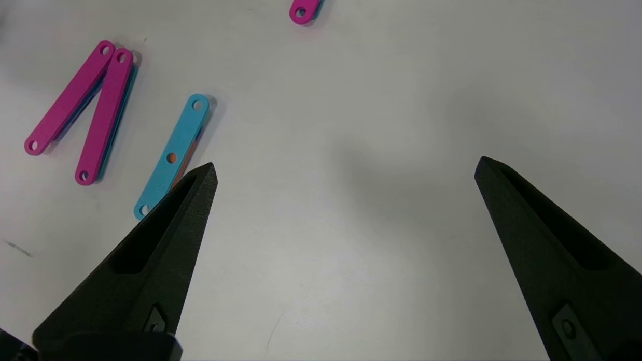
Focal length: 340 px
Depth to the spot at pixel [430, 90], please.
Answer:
0.267 m
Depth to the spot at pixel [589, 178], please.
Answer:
0.242 m
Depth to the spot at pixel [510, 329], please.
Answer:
0.239 m
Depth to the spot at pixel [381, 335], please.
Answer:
0.253 m
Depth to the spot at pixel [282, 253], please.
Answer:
0.273 m
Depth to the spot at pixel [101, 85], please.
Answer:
0.317 m
